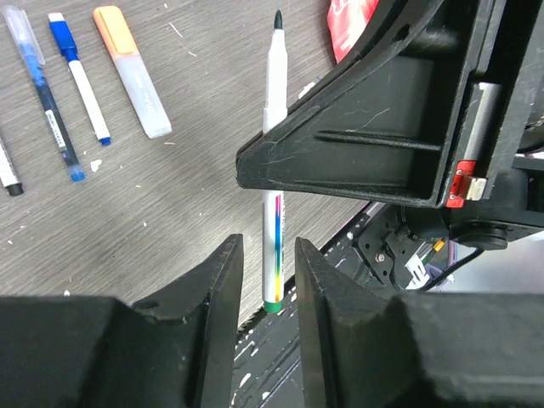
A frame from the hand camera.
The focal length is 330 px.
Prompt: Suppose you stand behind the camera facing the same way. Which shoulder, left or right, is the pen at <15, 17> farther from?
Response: right

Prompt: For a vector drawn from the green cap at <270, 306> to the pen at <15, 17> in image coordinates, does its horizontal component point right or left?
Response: left

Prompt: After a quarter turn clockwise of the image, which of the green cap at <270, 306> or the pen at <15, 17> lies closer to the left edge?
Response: the green cap

